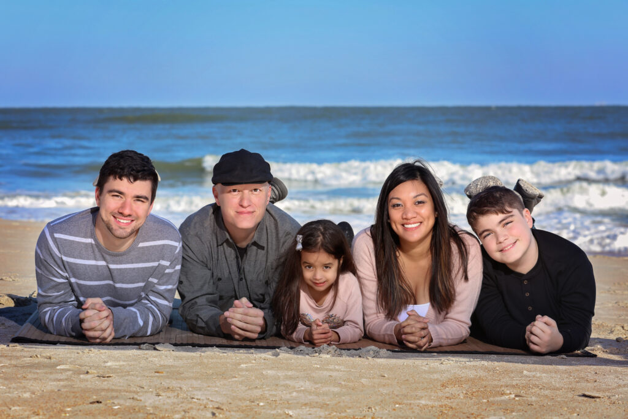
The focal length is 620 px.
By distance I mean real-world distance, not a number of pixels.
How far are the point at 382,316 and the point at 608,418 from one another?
1769 mm

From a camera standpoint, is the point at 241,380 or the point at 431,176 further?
the point at 431,176

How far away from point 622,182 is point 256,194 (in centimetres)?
1471

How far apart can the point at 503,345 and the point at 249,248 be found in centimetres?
178

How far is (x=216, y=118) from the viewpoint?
120ft

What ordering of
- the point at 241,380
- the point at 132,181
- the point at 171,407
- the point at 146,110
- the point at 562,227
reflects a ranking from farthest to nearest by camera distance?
1. the point at 146,110
2. the point at 562,227
3. the point at 132,181
4. the point at 241,380
5. the point at 171,407

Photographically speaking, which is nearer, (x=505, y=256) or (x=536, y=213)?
(x=505, y=256)

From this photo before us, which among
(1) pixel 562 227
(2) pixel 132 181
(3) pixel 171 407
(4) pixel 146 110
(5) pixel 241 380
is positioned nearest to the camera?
(3) pixel 171 407

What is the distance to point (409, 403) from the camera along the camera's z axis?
8.55ft

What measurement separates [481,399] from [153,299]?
7.01ft

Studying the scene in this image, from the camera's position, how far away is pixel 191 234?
165 inches

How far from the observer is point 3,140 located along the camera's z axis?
24.9 metres

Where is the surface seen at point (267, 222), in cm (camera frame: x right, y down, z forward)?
(-32, 9, 429)

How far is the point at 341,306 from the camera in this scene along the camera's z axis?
4.01 meters

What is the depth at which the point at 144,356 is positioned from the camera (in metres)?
3.25

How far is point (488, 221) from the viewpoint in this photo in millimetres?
3871

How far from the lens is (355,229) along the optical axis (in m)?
9.73

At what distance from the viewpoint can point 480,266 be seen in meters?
4.00

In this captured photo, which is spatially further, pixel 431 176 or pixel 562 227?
pixel 562 227

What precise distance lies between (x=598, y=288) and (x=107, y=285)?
491cm

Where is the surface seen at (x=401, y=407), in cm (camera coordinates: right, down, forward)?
(36, 81, 255)

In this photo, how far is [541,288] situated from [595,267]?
149 inches

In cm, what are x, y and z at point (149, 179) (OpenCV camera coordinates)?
(-98, -18, 373)
